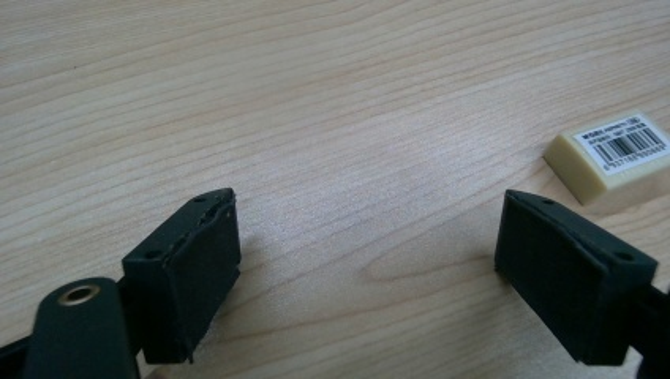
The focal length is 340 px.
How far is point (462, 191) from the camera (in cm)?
11.5
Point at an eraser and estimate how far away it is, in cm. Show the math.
Position in the image: (607, 158)
Opposite edges: (600, 124), (620, 204)
Apparent size = √((620 − 600)² + (204 − 124)²) = 82 px
True size ≈ 2.7 cm
Depth = focal length × true size / apparent size = 340 × 2.7 / 82 = 11.2 cm
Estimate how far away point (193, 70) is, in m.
0.142
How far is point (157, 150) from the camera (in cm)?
12.2
